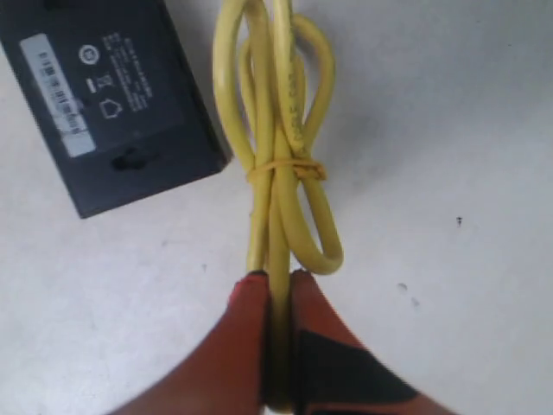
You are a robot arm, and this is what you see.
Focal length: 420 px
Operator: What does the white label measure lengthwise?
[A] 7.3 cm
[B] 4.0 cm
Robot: [B] 4.0 cm
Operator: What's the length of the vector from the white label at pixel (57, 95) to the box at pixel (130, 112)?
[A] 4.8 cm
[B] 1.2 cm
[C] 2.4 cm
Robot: [C] 2.4 cm
